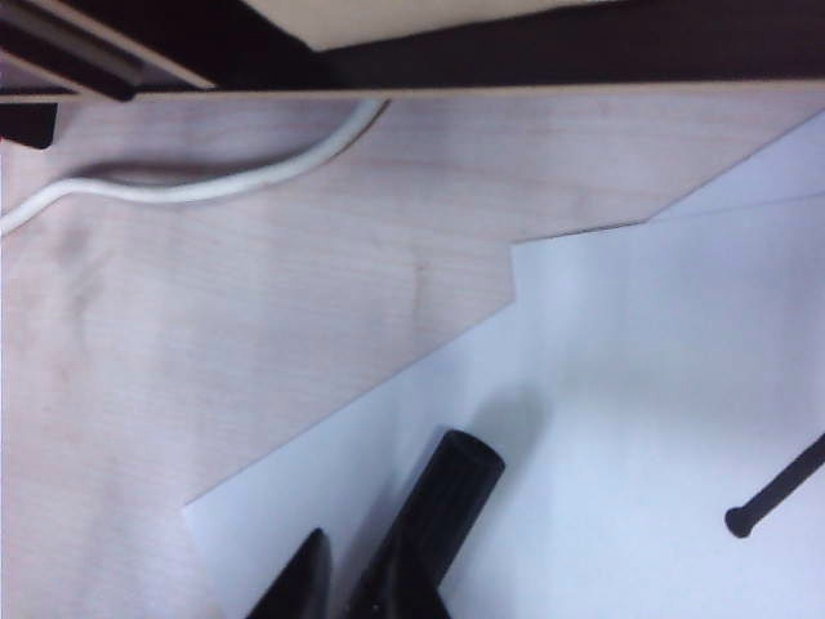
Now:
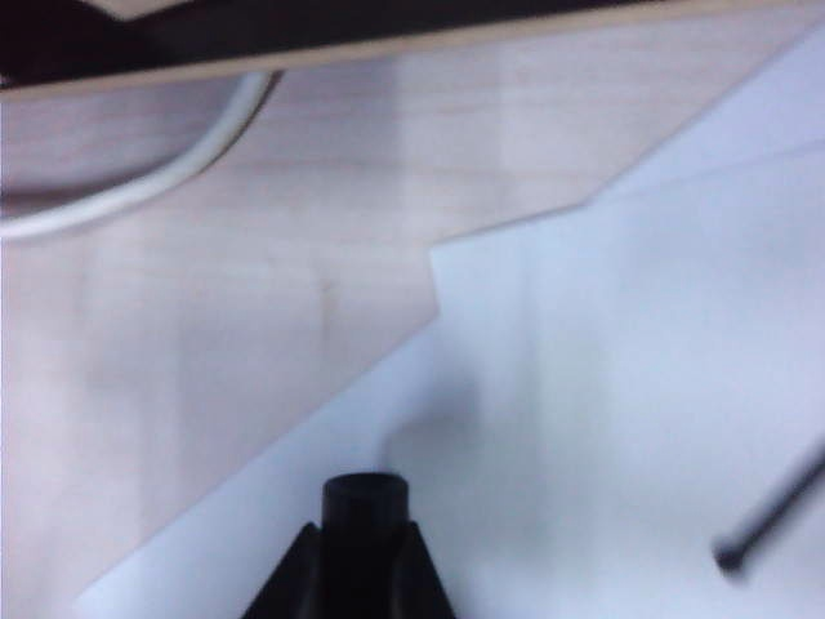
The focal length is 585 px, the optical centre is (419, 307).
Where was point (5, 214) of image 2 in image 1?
[152, 182]
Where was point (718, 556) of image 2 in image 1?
[728, 518]
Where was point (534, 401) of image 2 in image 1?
[585, 377]
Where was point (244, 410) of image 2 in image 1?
[342, 362]
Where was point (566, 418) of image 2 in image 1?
[610, 392]
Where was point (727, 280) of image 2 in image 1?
[756, 293]
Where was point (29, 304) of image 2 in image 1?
[168, 259]
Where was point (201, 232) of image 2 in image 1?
[320, 213]
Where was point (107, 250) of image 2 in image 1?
[239, 221]
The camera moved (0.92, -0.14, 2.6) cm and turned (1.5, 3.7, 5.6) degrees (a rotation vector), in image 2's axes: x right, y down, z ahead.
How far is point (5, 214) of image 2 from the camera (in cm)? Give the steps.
Match in image 1: (152, 182)
Lens distortion: small
Without the rotation = (152, 182) rotated by (-1.5, -3.7, -5.6) degrees = (96, 223)
Disparity in x = 96 − 5 = 91 px
Pixels from centre = 96 − 419 = -323 px
Depth = (focal length × move right − pixels from centre × move ahead) ÷ disparity = (585 × 0.92 − (-323) × 2.6) ÷ 91 = (538.2 − (-839.8)) ÷ 91 = 1378 ÷ 91 = 15.1 cm
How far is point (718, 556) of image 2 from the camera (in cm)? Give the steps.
Match in image 1: (728, 518)
Lens distortion: small
Without the rotation = (728, 518) rotated by (-1.5, -3.7, -5.6) degrees = (703, 500)
Disparity in y = 500 − 556 = -56 px
Pixels from centre = 500 − 307 = 193 px
Depth = (focal length × move down − pixels from centre × move ahead) ÷ disparity = (585 × (-0.14) − 193 × 2.6) ÷ (-56) = (-81.9 − 501.8) ÷ (-56) = -583.7 ÷ (-56) = 10.4 cm
